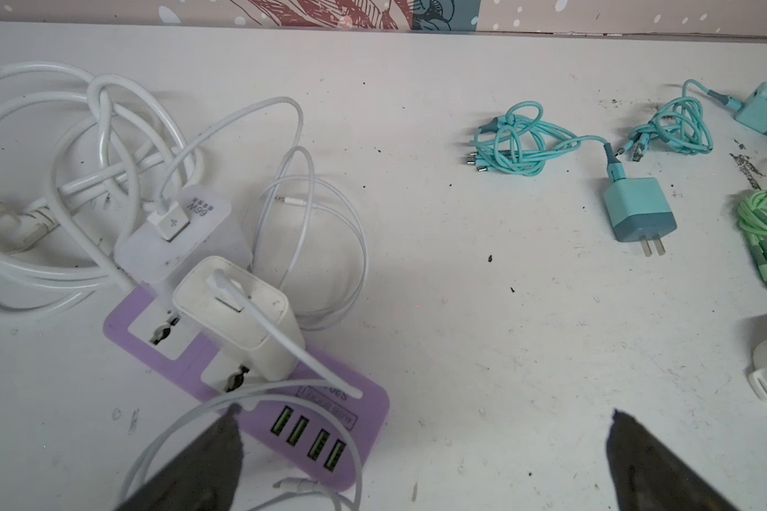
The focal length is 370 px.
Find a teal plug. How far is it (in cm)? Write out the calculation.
Pixel: (635, 200)
Endpoints: (607, 209), (661, 189)
Apparent span = sqrt((661 - 607)^2 + (209 - 189)^2) = 58 px
Actual span ≈ 4.6 cm
Depth = focal length * actual span / apparent span = 370 * 4.6 / 58 = 29.3 cm
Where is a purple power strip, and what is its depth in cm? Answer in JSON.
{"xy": [289, 427], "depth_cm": 18.6}
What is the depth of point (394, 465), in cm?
20.9
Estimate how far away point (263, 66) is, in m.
0.376
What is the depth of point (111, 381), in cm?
21.4
